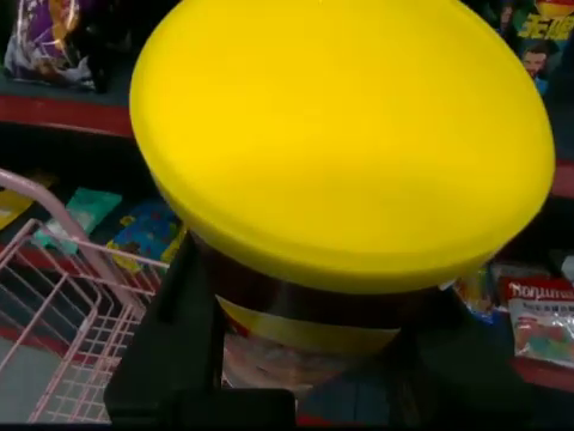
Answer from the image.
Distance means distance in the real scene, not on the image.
For the log: distance between pixel <508, 331> and pixel <557, 205>? Reply in plain English.
Answer:
About 11.3 inches.
Given pixel <557, 205> and pixel <25, 375>, return the one closer to the camera. Reply in plain English.
Answer:
Pixel <557, 205> sits closer.
Looking at this photo, is pixel <508, 331> or pixel <2, 344> farther from where the picture was taken? Reply in plain English.
Answer:
pixel <2, 344>
Give the depth of pixel <116, 247> relative to the camera. Reply in plain English.
Answer:
Close to 33.9 inches.
Do you think pixel <19, 212> or pixel <19, 102> is closer to the camera? Reply in plain English.
Answer:
Looks like pixel <19, 102>.
Give me the direct distance from pixel <19, 102> to pixel <2, 344>. Reply in plain English.
Answer:
Straight line: 43.3 inches.
